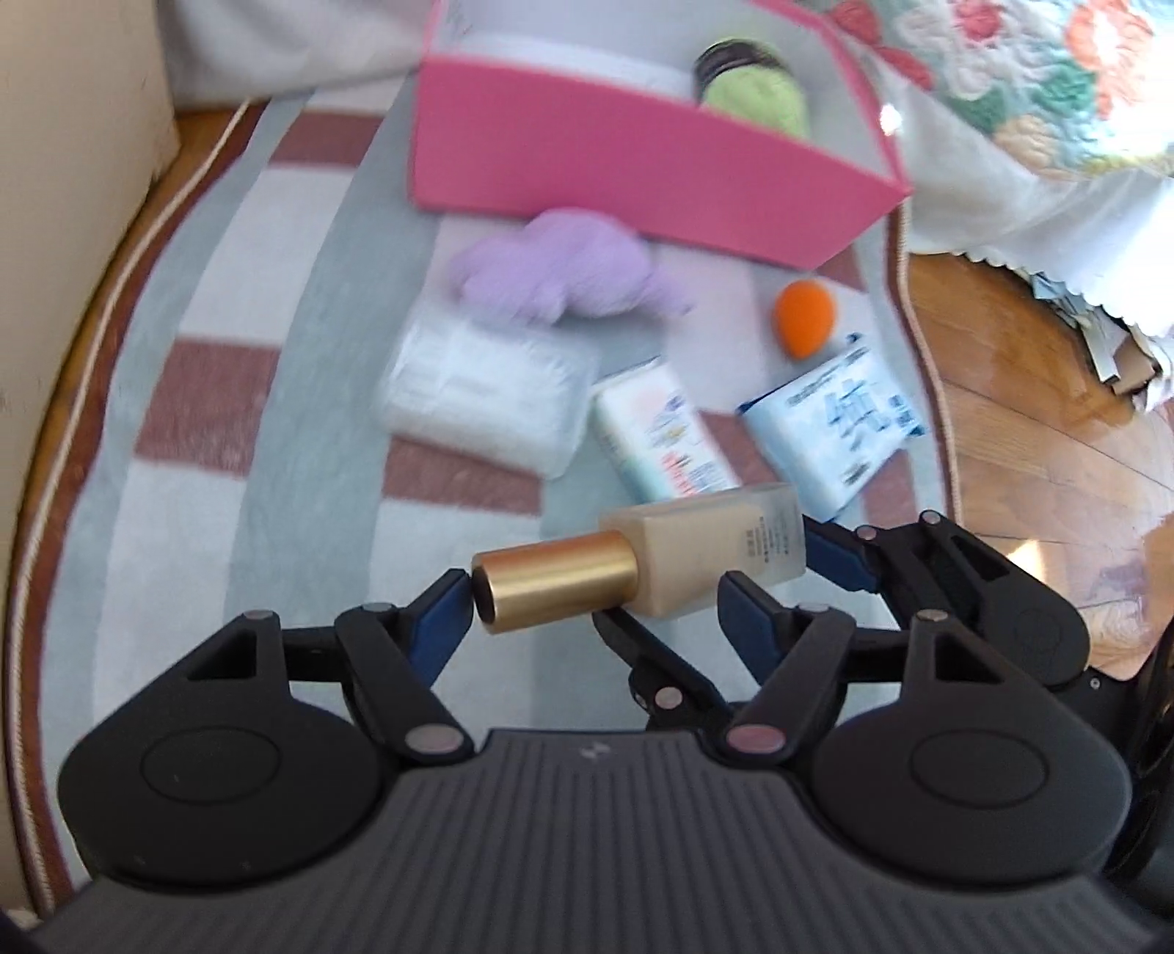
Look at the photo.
Input: Determine whether the gold cap at column 558, row 580 is wider than 0.009 m. Answer in JSON.
Output: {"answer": true}
Input: From the gold cap at column 558, row 580, how far is the orange sponge at column 803, row 315 in meters? Answer in JSON.
Output: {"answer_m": 0.259}
Input: Find which of the striped rug at column 220, row 440 and the foundation bottle at column 704, row 543 lies farther from the camera. Answer in JSON.
Output: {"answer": "striped rug"}
Input: Give an estimate of the distance between the green jar at column 756, row 95 and the pink box at column 624, row 169. Use meters. Answer in JSON.
Output: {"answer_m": 0.143}
Input: Range to the wet wipes pack at column 829, row 425 in meters? Answer in JSON.
Output: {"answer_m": 0.305}
